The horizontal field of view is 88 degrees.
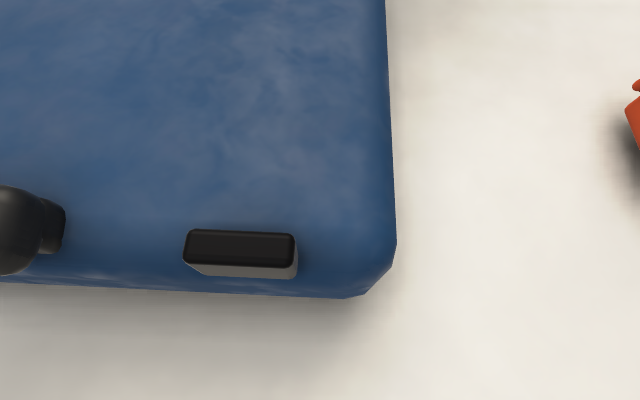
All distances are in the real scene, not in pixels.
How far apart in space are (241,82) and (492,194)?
278mm

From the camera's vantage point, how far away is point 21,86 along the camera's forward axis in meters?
0.253

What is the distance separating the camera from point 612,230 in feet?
1.116

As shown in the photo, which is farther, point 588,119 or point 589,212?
point 588,119

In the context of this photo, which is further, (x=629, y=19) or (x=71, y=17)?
(x=629, y=19)

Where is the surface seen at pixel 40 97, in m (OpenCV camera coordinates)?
(-0.211, -0.077, 0.249)

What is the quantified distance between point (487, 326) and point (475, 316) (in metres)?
0.013

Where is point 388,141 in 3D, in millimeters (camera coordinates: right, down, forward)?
(53, -45, 255)

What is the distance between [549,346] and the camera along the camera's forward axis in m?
0.295

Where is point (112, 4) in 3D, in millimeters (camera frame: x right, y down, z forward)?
(-183, -172, 291)

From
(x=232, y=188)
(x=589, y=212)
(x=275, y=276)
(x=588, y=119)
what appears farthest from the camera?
(x=588, y=119)

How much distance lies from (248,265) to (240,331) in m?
0.153

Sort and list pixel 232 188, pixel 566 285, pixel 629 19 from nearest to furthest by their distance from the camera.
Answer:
pixel 232 188 < pixel 566 285 < pixel 629 19

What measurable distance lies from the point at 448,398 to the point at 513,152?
10.50 inches

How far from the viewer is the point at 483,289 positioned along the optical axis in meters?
0.314

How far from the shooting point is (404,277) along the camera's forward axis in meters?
0.318

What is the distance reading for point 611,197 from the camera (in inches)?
13.98

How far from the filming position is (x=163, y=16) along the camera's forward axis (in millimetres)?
286

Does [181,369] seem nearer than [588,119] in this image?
Yes

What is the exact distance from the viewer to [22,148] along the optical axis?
231mm

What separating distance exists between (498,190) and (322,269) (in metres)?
0.245

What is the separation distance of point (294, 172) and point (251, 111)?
6.1 centimetres

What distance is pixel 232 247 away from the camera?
0.174 m
